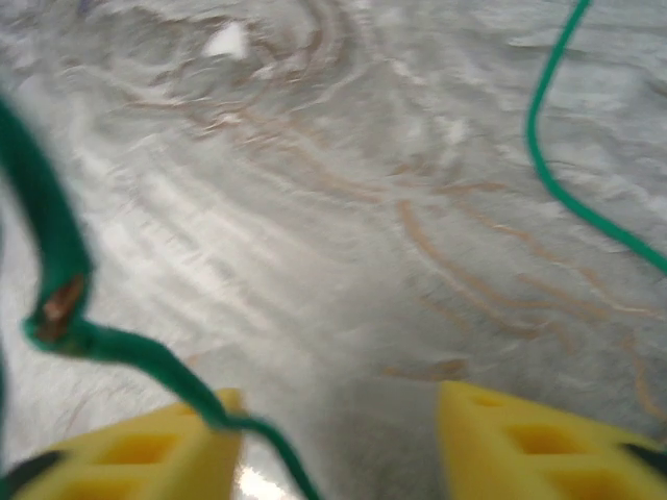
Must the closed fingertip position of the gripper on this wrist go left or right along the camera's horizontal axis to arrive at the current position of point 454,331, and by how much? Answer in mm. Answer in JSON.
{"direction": "right", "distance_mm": 31}

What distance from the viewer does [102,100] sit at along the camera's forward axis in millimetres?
185

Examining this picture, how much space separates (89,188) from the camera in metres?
0.174

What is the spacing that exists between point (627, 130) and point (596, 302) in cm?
4.7

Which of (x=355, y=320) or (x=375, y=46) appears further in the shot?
(x=375, y=46)

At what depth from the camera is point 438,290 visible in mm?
114

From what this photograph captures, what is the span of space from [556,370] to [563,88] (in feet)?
0.259

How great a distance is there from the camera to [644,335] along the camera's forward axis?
0.096 metres

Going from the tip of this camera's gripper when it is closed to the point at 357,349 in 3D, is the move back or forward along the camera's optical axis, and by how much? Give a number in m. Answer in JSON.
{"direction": "forward", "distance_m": 0.025}

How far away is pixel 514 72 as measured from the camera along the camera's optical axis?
0.122 m

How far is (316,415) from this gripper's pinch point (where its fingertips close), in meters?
0.028

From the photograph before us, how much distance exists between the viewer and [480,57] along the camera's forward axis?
0.416ft

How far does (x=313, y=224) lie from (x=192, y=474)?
0.273 feet

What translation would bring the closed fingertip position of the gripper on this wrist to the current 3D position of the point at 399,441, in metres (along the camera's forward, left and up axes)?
(0.015, -0.016, -0.016)

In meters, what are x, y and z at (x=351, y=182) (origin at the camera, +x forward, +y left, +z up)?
(0.132, -0.005, 0.022)

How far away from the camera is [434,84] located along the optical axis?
0.427 ft

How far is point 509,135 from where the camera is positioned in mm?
118

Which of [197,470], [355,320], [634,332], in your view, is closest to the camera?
[197,470]

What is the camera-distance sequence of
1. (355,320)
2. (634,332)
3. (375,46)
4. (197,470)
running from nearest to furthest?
(197,470) → (634,332) → (355,320) → (375,46)

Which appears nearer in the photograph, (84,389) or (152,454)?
(152,454)

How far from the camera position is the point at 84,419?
0.477 feet

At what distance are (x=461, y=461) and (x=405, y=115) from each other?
10.0 cm

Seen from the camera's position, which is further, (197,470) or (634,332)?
(634,332)

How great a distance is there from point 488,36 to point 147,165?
0.135 metres

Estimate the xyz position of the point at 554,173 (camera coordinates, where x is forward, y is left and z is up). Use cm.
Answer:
(11.1, -6.1, 2.1)

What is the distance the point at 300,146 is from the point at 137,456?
0.104m

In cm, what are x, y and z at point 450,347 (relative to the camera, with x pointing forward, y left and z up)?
(11.0, -3.1, -2.6)
